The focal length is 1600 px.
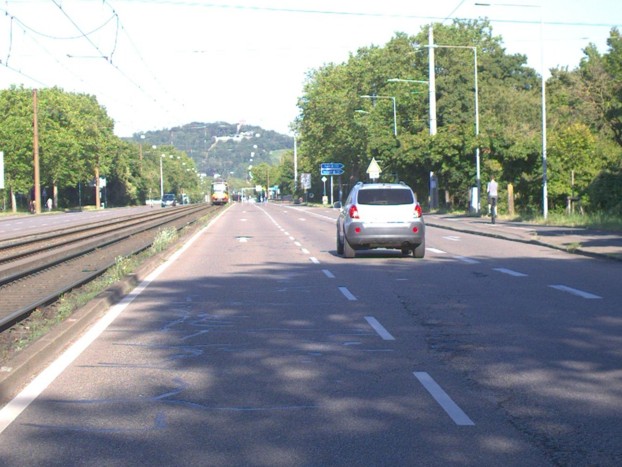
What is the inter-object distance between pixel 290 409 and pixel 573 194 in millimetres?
61996

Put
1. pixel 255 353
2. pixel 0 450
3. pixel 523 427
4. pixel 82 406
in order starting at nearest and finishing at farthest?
1. pixel 0 450
2. pixel 523 427
3. pixel 82 406
4. pixel 255 353

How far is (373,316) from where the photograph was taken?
19830mm

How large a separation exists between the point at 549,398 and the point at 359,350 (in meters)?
3.83

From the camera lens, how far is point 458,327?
18.3 metres

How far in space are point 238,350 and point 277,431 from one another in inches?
201

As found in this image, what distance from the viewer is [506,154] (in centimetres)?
7467

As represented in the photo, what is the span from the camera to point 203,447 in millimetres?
9868

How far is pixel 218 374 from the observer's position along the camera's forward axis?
1375 cm

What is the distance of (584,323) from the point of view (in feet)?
61.1

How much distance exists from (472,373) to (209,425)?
3630 millimetres

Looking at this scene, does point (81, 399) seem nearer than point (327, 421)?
No

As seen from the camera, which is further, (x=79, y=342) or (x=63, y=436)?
(x=79, y=342)

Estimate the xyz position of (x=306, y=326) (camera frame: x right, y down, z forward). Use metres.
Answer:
(-0.05, 1.07, 18.76)

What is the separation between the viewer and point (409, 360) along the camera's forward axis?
584 inches

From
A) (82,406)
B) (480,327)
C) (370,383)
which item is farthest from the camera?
(480,327)

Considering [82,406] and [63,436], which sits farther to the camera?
[82,406]

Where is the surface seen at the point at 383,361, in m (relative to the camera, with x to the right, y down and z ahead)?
(0.67, 1.17, 14.79)

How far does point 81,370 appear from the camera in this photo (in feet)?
46.2

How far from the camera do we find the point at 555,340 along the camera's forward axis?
16699 millimetres

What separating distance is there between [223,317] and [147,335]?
2436mm

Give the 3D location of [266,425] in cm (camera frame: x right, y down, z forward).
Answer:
(-30, 128, 1085)

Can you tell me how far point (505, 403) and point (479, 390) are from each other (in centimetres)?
60
